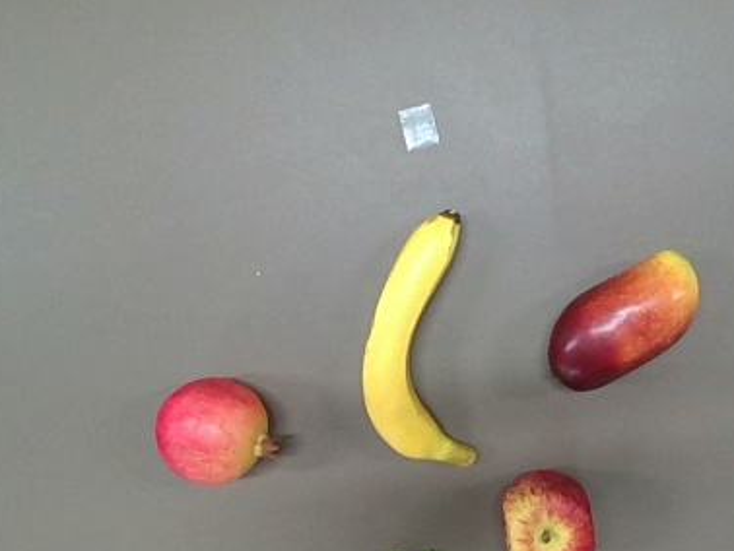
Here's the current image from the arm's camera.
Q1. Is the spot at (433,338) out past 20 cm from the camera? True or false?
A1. True.

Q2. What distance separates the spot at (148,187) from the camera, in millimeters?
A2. 591 mm.

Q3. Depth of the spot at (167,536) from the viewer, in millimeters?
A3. 610 mm.

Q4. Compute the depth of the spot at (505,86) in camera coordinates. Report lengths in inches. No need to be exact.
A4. 21 in.

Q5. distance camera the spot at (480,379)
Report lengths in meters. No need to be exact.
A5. 0.56 m.

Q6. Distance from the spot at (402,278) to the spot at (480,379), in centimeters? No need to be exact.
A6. 10 cm.

